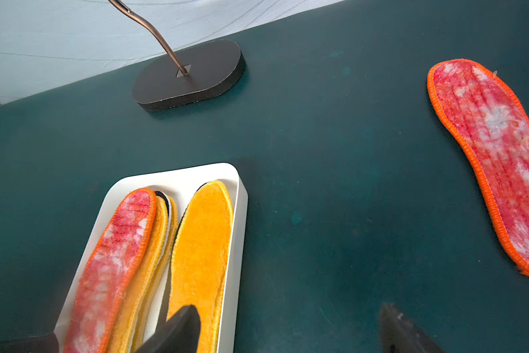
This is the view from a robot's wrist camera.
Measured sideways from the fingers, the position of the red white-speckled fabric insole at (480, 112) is 21.8 centimeters right.
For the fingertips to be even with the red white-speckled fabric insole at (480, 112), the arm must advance 20.1 centimeters.
